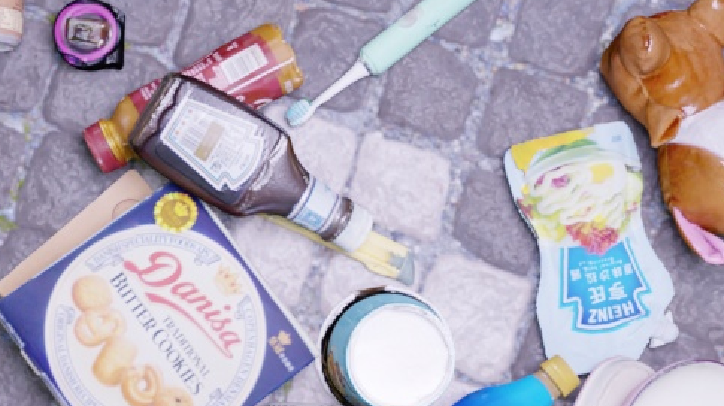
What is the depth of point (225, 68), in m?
1.048
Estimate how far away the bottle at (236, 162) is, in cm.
104.6
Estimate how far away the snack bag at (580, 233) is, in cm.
108.8
